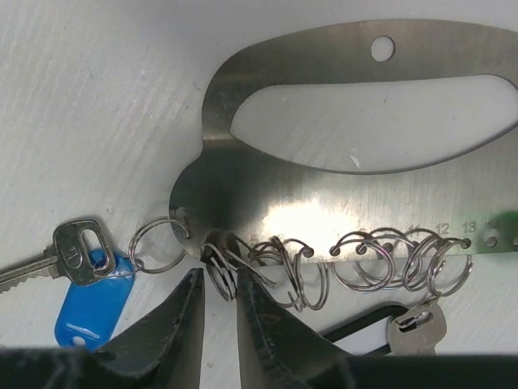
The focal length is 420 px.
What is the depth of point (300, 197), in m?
0.156
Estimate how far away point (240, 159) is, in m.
0.151
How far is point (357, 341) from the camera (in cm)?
17.5
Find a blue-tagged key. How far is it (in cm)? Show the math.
Position in the image: (94, 301)
Endpoints: (68, 291), (120, 313)
Size in the image = sqrt((120 - 68)**2 + (313 - 291)**2) = 56 px
True size ~ 2.2 cm
Depth = focal length * true size / size in the image = 420 * 2.2 / 56 = 16.5 cm
